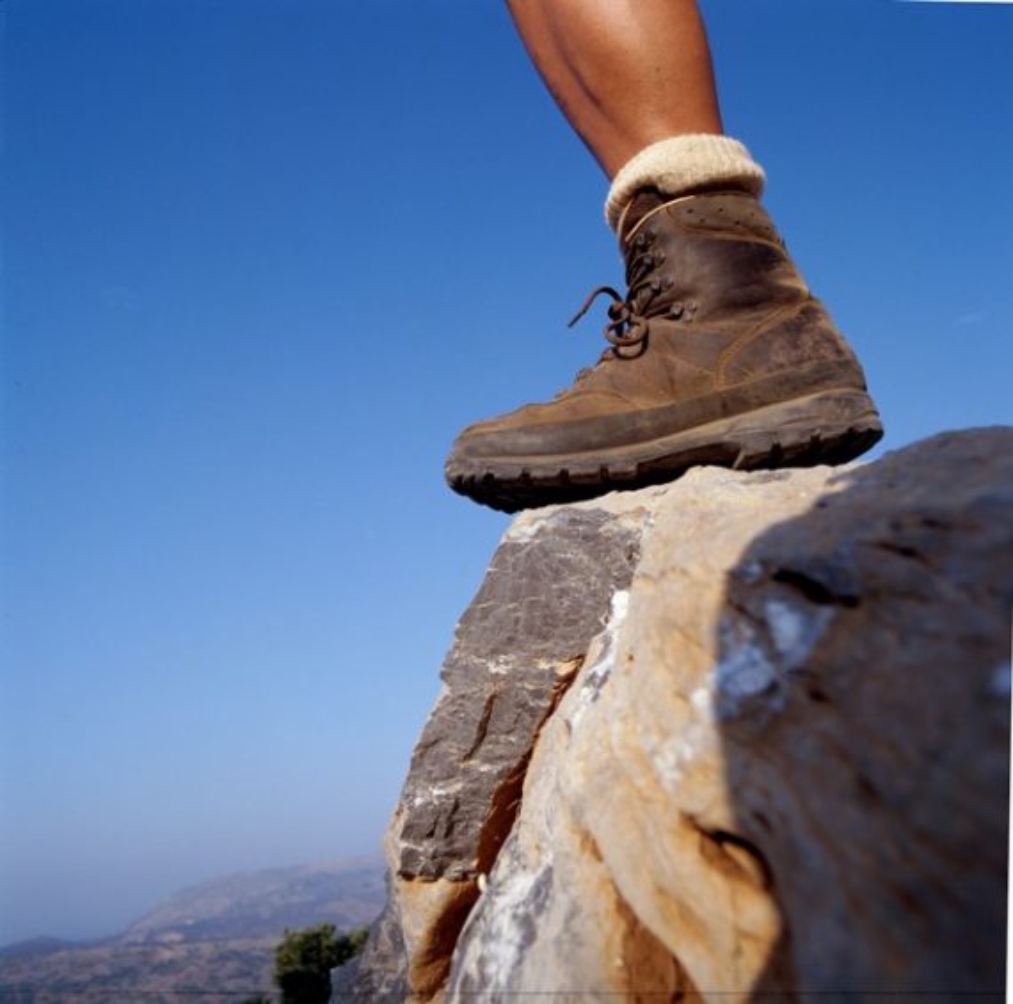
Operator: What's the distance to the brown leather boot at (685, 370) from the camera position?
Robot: Approx. 92.2 centimeters
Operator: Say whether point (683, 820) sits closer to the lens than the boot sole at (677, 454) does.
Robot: Yes
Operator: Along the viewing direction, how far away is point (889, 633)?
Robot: Approx. 53.5 centimeters
